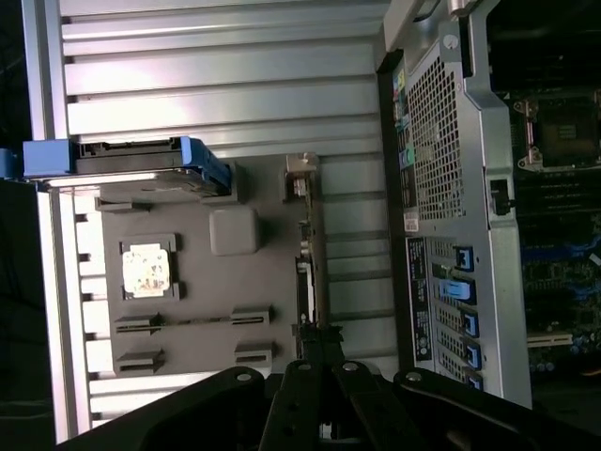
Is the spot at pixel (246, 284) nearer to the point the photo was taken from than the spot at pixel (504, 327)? no
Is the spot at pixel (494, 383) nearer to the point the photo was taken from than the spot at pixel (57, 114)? yes
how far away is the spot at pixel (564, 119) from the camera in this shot about 355 millimetres
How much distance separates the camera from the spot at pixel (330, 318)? about 373 millimetres
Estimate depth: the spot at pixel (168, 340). about 361 millimetres
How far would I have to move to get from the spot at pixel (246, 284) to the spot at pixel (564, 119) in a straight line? about 349 millimetres
